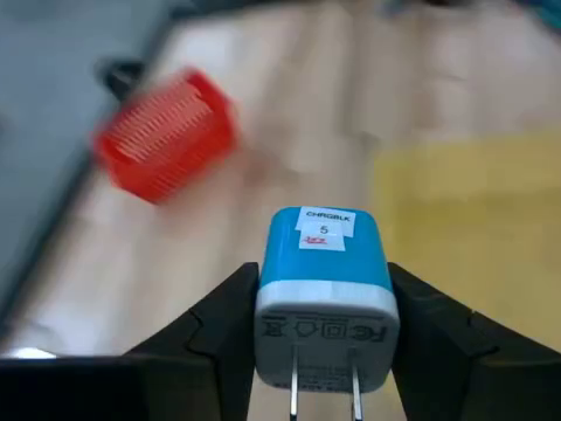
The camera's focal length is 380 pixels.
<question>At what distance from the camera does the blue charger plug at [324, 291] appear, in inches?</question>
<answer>3.1 in</answer>
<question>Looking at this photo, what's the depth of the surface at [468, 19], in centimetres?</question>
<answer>44.5 cm</answer>
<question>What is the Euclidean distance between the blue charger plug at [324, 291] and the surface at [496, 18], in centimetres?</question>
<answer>48.9 cm</answer>
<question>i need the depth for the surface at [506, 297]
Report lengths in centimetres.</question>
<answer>27.3 cm</answer>
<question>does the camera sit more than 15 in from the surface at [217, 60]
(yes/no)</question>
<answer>yes</answer>
